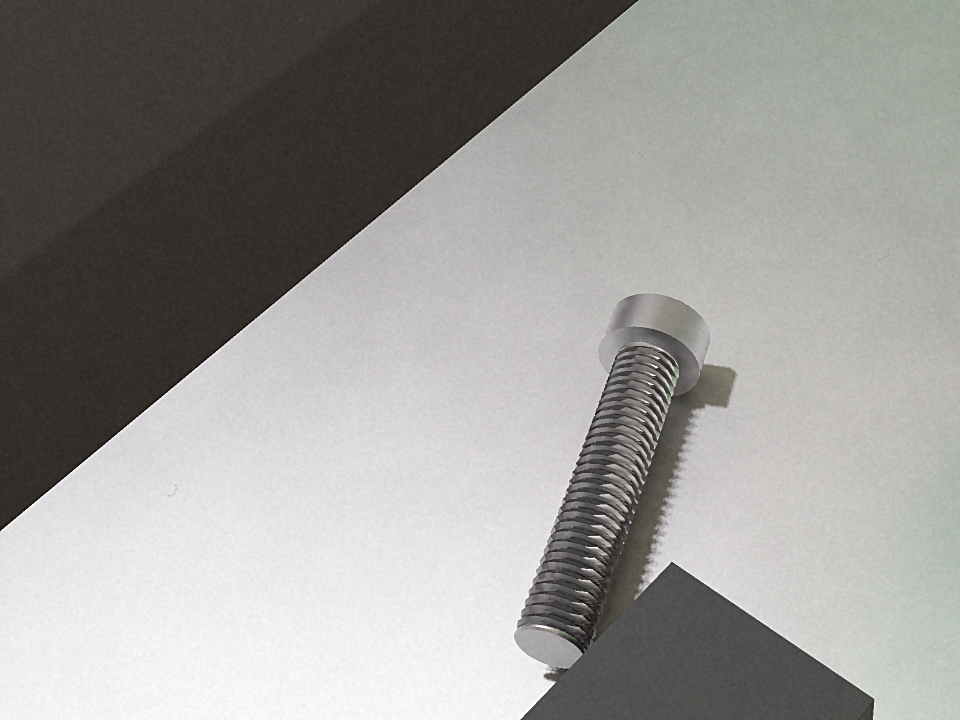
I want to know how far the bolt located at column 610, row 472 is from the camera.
0.268 m
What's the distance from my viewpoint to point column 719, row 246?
0.335 m
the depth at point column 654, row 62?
0.397 m
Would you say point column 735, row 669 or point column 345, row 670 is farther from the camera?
Point column 345, row 670
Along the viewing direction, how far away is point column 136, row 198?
0.617 m
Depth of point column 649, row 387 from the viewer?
0.282 m
